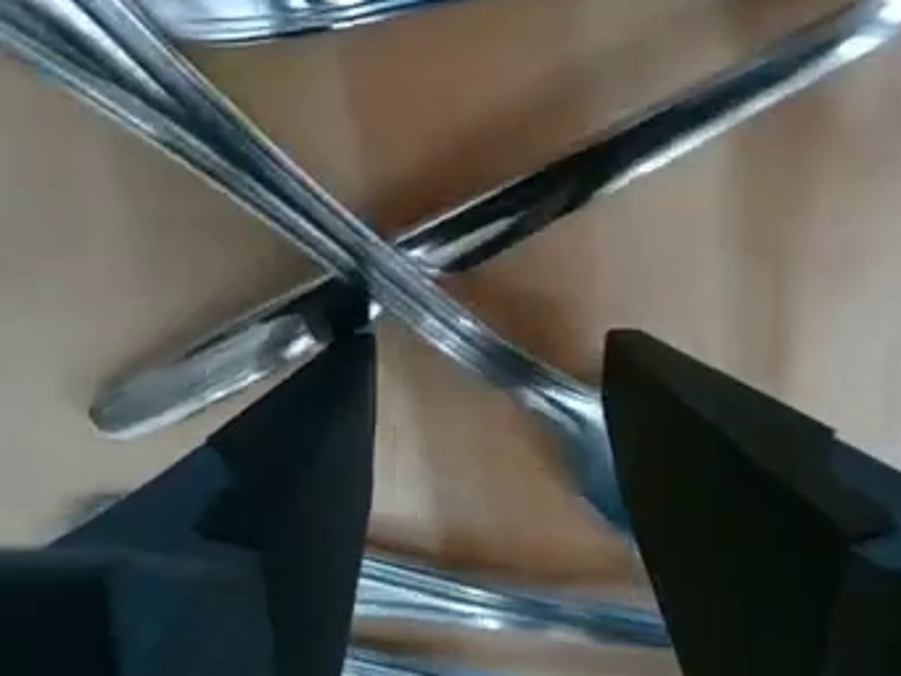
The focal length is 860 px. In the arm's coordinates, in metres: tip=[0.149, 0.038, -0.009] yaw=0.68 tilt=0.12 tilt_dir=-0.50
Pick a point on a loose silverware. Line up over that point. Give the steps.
Loose silverware: pixel (445, 254)
Spot straight below the gripper: (495, 353)
Offset right in the picture ≈ -0.006 m
Offset up in the picture ≈ 0.014 m
Picture right, in the arm's axes = (cos(yaw), sin(yaw)) = (cos(0.68), sin(0.68)) = (0.778, 0.629)
Picture up, in the arm's axes = (-sin(yaw), cos(yaw)) = (-0.629, 0.778)
Move = offset right × picture right + offset up × picture up = -0.006 × (0.778, 0.629) + 0.014 × (-0.629, 0.778) = (-0.013, 0.007) m
Goal = tip + move = (0.149, 0.038) + (-0.013, 0.007) = (0.136, 0.045) m
Distance to move = √((-0.013)² + 0.007²) = 0.015 m
Already lined up (within 0.02 m)? 0.015 < 0.02, so yes
